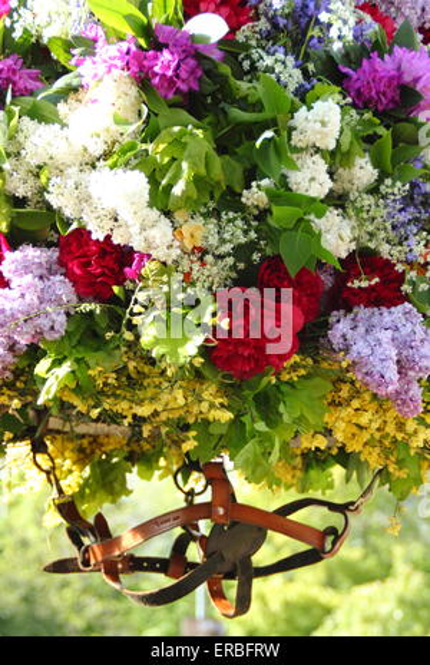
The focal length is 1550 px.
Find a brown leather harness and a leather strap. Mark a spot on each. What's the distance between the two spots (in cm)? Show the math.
Brown leather harness: pixel (212, 548), depth ~ 187.1 cm
Leather strap: pixel (199, 515), depth ~ 182.9 cm
Offset across the image ~ 4.7 cm
Depth offset = 187.1 - 182.9 = 4.2 cm
Distance = sqrt(offset across the image**2 + depth offset**2) = sqrt(4.7**2 + 4.2**2) = 6.3 cm
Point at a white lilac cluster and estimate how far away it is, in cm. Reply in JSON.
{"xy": [70, 135], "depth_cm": 163.7}
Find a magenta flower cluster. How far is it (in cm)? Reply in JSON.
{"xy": [148, 63], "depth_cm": 160.0}
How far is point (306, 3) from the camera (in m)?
1.751
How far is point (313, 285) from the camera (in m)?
1.671
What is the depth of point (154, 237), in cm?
159.0
